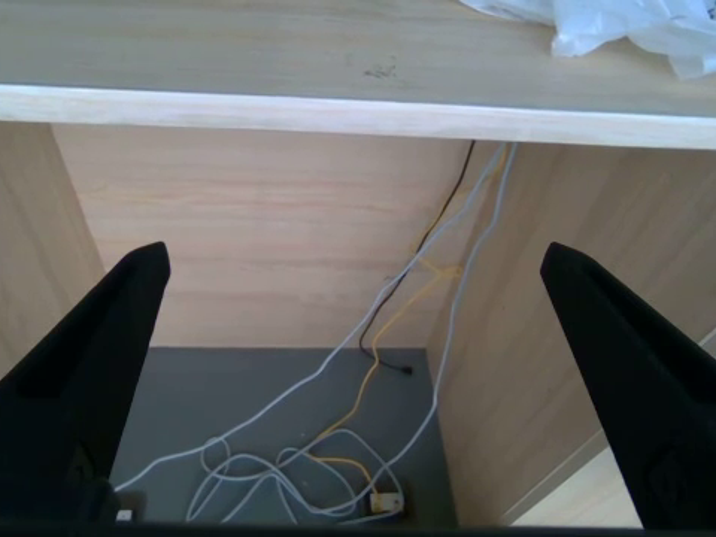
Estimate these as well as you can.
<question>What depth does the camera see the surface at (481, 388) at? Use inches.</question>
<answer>Looks like 37.2 inches.</answer>
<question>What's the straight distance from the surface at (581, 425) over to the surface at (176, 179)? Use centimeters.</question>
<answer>73.0 centimeters</answer>
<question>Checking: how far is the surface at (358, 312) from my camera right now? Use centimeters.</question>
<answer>115.6 centimeters or so.</answer>
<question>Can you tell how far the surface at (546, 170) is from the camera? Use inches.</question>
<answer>Looks like 28.9 inches.</answer>
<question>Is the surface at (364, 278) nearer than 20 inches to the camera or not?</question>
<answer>no</answer>
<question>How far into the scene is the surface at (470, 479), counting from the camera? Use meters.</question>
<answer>I'd estimate 0.989 meters.</answer>
